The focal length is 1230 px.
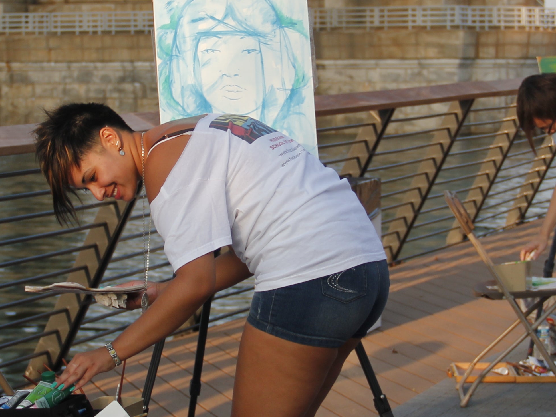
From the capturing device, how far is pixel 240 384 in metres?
2.72

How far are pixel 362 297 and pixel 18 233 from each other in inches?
711

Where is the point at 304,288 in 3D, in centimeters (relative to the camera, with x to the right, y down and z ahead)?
(6, 17, 263)

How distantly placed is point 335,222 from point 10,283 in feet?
6.73

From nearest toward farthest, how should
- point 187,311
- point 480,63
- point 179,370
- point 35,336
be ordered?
1. point 187,311
2. point 179,370
3. point 35,336
4. point 480,63

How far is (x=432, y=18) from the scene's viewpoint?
1489 inches

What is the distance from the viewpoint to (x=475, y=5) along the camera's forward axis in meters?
39.6

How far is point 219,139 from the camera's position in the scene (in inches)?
102

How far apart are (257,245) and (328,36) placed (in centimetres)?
3539

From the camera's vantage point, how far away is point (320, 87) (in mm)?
38053

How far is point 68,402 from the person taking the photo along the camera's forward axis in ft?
8.75

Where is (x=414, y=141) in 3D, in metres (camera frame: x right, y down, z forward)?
(3.15, -1.54, 28.35)

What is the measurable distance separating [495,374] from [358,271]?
8.72ft

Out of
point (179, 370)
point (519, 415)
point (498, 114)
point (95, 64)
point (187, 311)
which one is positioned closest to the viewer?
point (187, 311)

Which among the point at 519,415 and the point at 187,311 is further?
the point at 519,415

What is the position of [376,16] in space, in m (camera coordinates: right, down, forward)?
(3.05, -5.96, 38.10)

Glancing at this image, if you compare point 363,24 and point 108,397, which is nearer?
point 108,397

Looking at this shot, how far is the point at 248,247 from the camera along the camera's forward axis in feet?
8.70

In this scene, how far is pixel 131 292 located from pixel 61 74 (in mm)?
39995

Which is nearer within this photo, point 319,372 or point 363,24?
point 319,372

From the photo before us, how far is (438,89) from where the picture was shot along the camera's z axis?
7.17 metres

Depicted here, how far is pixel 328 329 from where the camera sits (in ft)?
8.67

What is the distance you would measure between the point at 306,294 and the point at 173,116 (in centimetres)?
243
